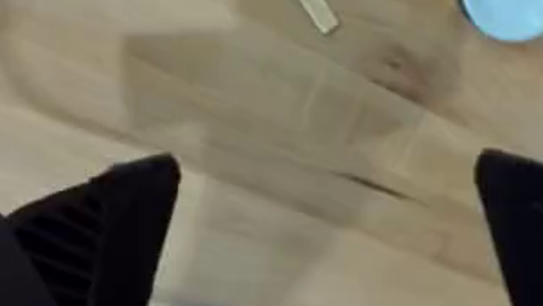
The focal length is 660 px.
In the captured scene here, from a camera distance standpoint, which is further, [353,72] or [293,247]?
[293,247]

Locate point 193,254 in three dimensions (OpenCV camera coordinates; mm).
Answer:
(-47, 61, 407)

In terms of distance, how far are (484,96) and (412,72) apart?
5.4cm

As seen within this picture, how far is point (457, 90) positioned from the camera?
0.401m

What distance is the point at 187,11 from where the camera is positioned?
34.9 cm

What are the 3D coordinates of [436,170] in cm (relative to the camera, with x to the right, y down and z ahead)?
(10.7, 1.1, 42.0)

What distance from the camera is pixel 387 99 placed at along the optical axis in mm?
393

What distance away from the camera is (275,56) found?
36.8cm

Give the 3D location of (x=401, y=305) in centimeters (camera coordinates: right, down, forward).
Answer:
(9.1, 10.6, 45.8)

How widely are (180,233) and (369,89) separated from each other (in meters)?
0.141

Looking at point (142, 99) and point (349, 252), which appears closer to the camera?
point (142, 99)

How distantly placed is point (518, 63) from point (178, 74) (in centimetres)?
21.0

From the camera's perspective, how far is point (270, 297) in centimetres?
43.2

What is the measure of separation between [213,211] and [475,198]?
176 millimetres

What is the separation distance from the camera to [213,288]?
42.0 cm

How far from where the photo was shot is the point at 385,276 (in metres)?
0.446

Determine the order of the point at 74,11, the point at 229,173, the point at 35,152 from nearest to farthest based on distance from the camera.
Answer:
the point at 74,11
the point at 35,152
the point at 229,173

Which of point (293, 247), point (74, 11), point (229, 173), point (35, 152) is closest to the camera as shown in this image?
point (74, 11)

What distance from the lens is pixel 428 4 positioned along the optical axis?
0.375 meters

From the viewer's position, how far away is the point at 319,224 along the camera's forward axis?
418mm

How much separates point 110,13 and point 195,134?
3.16 inches

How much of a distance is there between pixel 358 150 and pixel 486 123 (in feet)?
0.285

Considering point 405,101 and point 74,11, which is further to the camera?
point 405,101
